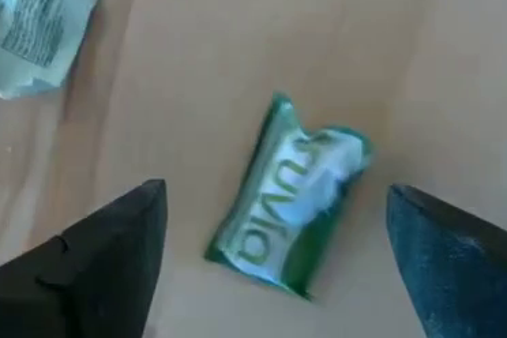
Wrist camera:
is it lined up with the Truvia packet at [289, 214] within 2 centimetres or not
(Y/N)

Y

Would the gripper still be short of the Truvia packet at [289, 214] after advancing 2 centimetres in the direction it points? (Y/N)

N

